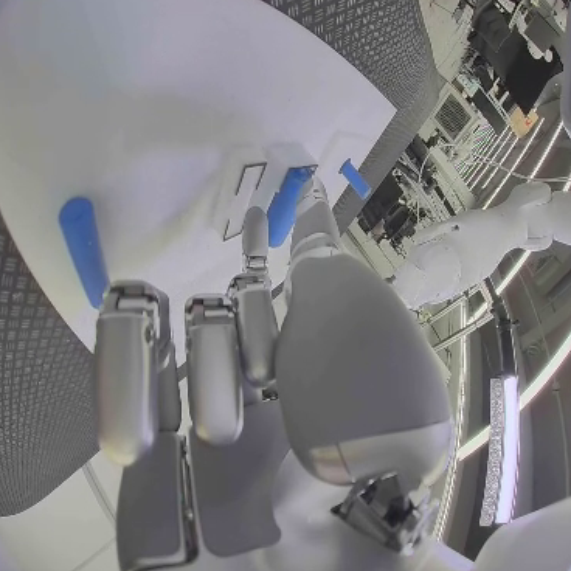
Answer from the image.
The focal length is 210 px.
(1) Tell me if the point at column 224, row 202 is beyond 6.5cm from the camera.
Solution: yep
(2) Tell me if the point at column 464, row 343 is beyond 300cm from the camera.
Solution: nope
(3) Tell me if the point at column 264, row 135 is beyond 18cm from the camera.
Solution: nope
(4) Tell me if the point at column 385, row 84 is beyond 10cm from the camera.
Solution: yep
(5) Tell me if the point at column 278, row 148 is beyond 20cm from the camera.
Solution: nope
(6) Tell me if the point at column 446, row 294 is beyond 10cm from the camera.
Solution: yep
